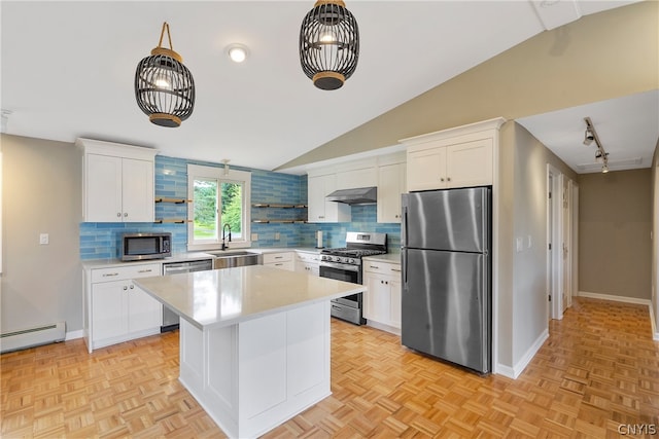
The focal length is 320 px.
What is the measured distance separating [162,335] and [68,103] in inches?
101

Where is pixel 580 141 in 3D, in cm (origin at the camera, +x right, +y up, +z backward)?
(259, 81, -330)

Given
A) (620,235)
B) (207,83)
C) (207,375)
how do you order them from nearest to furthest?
(207,375) < (207,83) < (620,235)

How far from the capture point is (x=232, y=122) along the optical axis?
3492 millimetres

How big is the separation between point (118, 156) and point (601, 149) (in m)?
5.44

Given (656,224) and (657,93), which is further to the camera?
(656,224)

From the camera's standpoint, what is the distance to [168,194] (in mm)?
4262

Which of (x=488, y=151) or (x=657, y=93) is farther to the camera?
(x=488, y=151)

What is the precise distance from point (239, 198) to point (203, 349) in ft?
10.1

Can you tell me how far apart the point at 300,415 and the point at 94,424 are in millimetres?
1364

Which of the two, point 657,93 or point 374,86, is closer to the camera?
point 657,93

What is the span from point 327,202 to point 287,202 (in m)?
1.04

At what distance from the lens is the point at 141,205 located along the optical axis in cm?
379

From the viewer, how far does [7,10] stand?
1798mm

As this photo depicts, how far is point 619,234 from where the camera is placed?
5.20 meters

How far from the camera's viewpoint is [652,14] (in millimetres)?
2059

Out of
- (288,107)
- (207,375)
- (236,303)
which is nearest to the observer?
(236,303)

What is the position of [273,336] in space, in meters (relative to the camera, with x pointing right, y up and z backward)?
(-0.36, -0.75, -2.05)

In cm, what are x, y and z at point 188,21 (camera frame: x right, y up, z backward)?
(-90, 127, -204)

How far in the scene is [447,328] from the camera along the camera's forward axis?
2922 millimetres

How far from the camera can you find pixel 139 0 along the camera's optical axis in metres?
1.84

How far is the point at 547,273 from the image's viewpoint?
147 inches

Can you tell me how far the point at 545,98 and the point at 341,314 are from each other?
315cm
